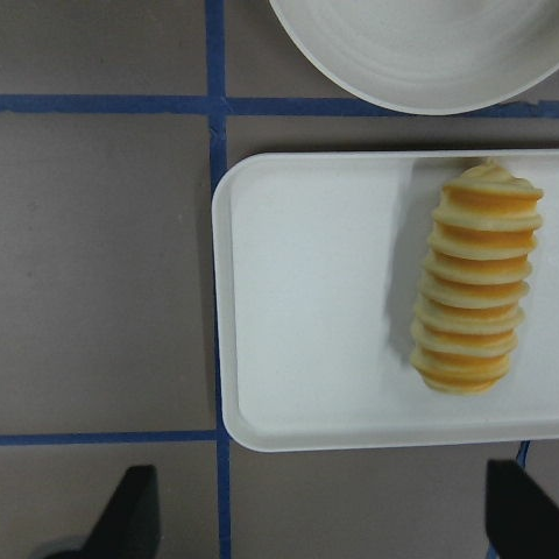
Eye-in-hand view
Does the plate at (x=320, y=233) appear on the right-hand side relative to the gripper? Yep.
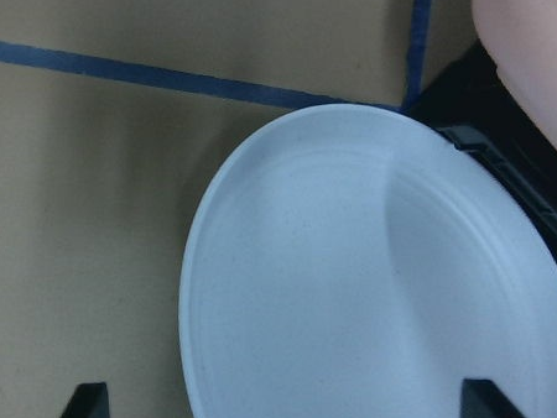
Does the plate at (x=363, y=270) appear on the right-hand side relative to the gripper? Yep.
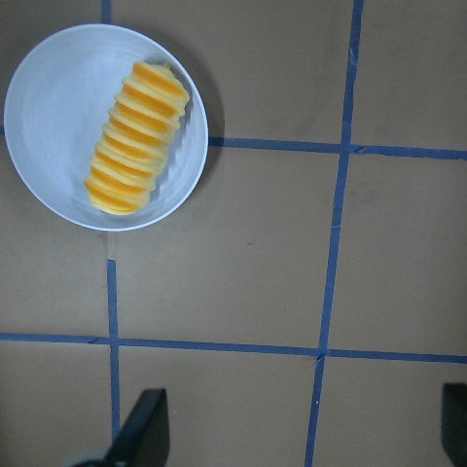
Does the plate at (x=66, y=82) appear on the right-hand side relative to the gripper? Nope.
